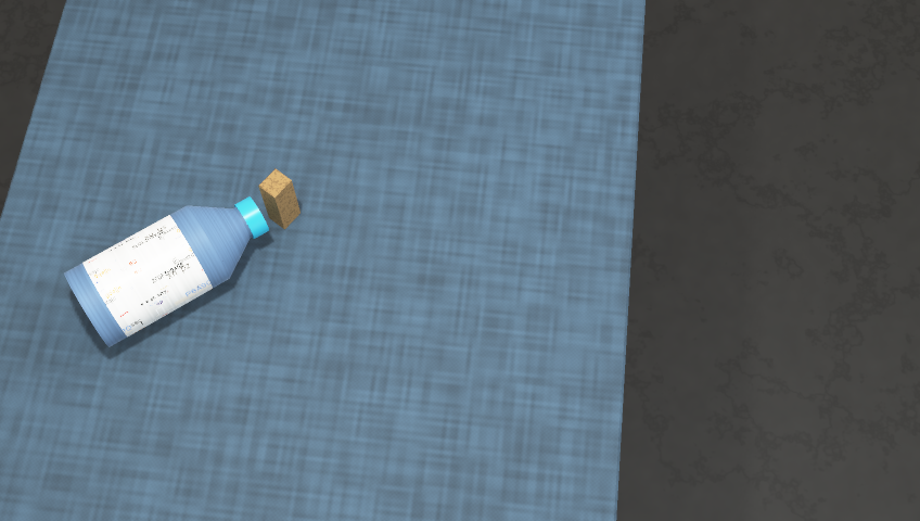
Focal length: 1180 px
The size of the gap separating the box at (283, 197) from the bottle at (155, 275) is 8 mm.
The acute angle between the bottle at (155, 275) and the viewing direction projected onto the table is 57°.
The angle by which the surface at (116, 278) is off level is 10°.
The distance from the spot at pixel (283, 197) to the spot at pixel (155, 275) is 112 mm.
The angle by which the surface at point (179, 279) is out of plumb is 37°.
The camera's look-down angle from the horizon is 66°.
